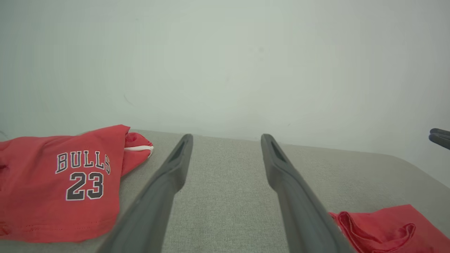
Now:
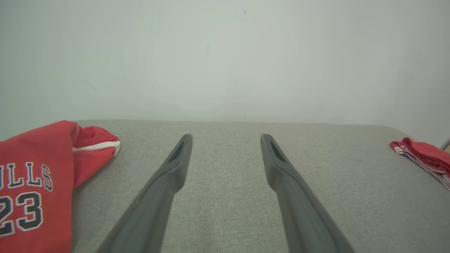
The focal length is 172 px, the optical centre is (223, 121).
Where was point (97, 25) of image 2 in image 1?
[140, 53]
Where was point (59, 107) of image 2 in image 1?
[97, 116]
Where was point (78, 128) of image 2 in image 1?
[128, 131]
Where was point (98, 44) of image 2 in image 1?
[138, 67]
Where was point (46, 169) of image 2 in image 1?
[107, 158]
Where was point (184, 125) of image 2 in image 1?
[204, 139]
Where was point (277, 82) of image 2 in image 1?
[286, 108]
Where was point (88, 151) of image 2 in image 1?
[131, 151]
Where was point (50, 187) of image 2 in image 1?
[109, 171]
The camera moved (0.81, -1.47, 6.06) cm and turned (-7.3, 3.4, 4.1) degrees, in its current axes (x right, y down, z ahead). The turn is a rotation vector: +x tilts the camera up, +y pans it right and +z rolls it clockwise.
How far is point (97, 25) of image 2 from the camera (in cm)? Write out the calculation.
In image 1: (140, 53)
Lens distortion: too large to triangulate
Depth ≈ 38.3 cm
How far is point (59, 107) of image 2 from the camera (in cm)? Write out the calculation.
In image 1: (97, 116)
Lens distortion: too large to triangulate
Depth ≈ 46.2 cm
